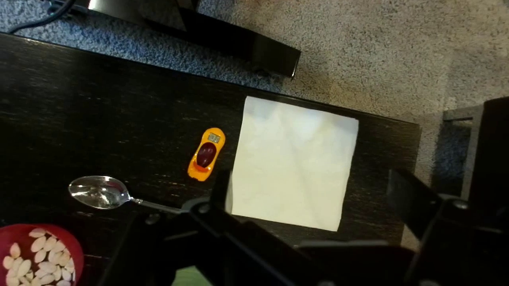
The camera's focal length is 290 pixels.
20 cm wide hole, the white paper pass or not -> yes
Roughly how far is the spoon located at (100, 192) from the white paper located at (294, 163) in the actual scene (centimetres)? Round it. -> Measured point to point, the spoon and the white paper are 26 cm apart.
